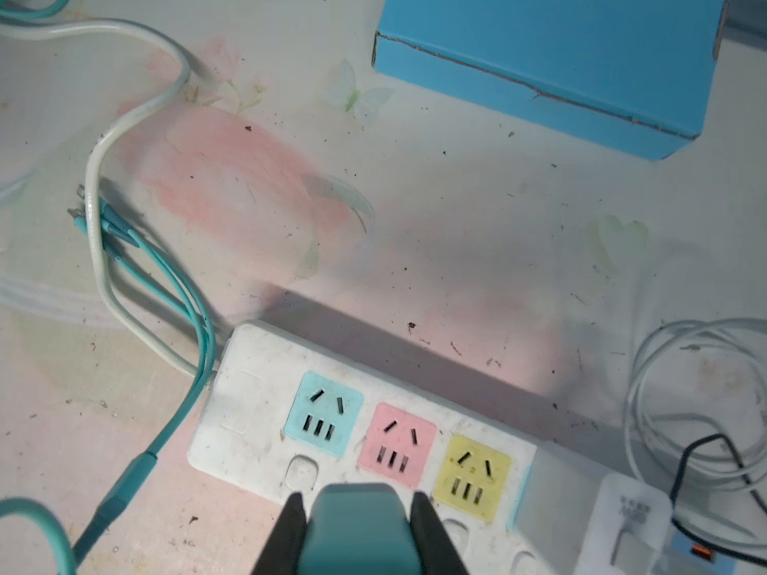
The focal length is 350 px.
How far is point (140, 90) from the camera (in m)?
0.233
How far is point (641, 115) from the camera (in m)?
0.205
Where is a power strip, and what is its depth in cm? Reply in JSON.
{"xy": [310, 422], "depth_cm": 18.6}
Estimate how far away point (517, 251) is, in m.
0.226
